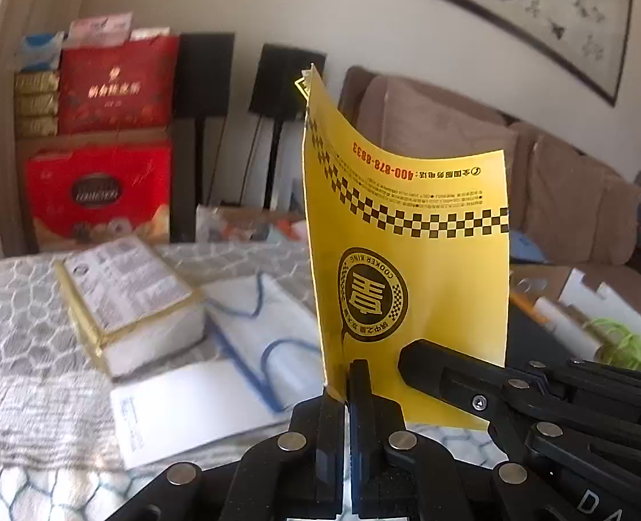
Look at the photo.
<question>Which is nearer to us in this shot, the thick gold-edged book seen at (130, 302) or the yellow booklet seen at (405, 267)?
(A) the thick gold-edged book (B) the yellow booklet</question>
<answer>B</answer>
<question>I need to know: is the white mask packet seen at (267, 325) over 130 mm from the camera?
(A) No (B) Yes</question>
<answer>B</answer>
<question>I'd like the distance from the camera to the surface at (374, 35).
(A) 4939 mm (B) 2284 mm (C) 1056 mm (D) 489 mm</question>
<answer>C</answer>
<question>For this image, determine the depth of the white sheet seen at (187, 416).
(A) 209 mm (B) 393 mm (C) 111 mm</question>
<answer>A</answer>
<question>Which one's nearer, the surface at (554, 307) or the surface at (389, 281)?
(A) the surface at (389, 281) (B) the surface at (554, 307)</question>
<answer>A</answer>
